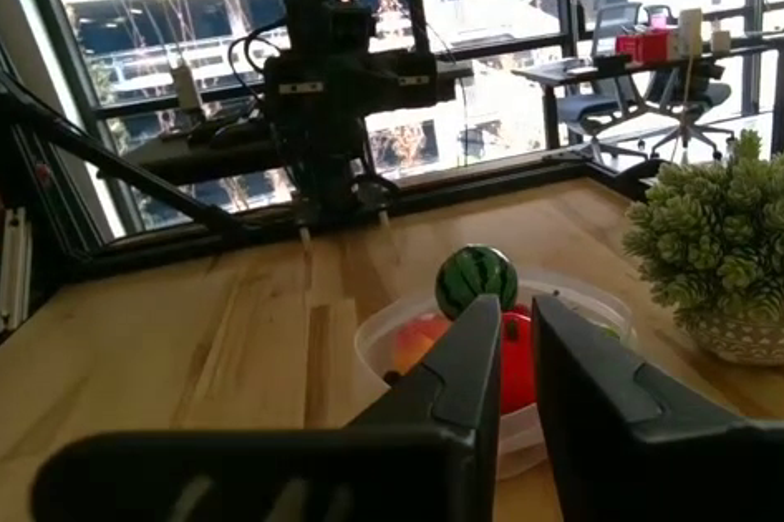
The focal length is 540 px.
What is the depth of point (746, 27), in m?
4.630
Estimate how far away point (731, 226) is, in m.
0.340
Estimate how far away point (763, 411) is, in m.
0.345
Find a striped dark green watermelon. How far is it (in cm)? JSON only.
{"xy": [478, 272], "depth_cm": 40.5}
